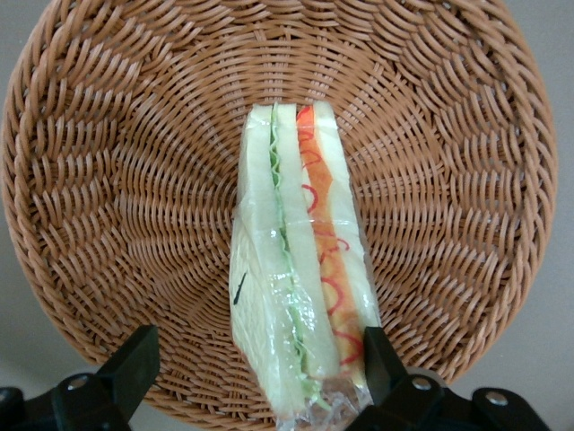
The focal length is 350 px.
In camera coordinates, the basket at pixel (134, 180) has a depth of 0.225 m.
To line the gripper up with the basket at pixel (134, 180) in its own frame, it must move 0.067 m up.
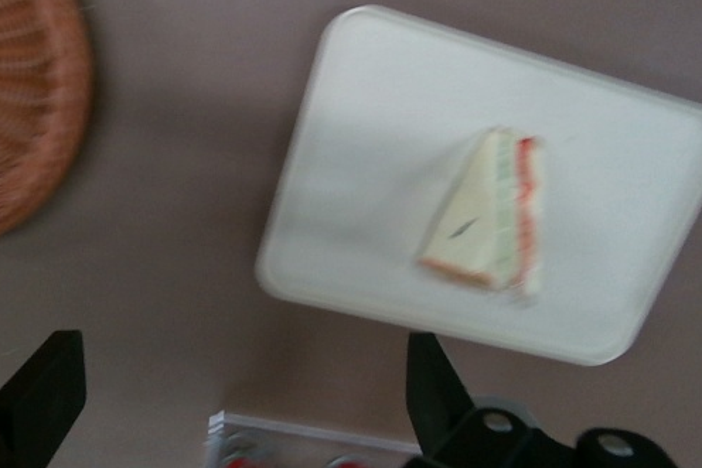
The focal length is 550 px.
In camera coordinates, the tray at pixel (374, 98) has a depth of 0.463 m.
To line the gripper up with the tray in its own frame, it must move 0.056 m up.
